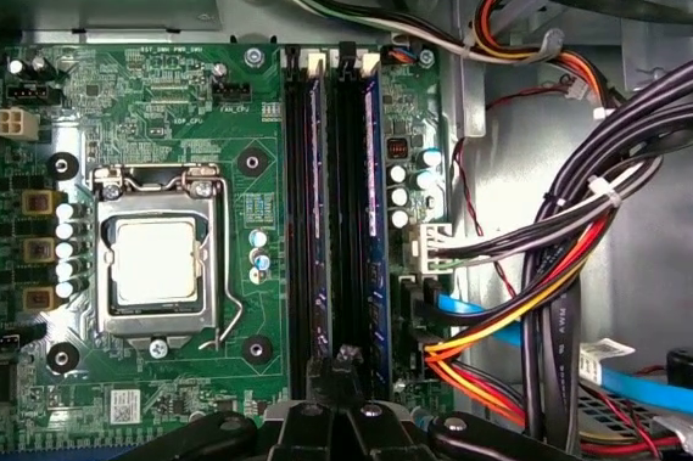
- Relative to the CPU socket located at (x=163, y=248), is the camera's pointing error a leftward one?
- No.
- If the CPU socket were shoved to the left across the picture, would it head toward the edge or the middle?
- The edge.
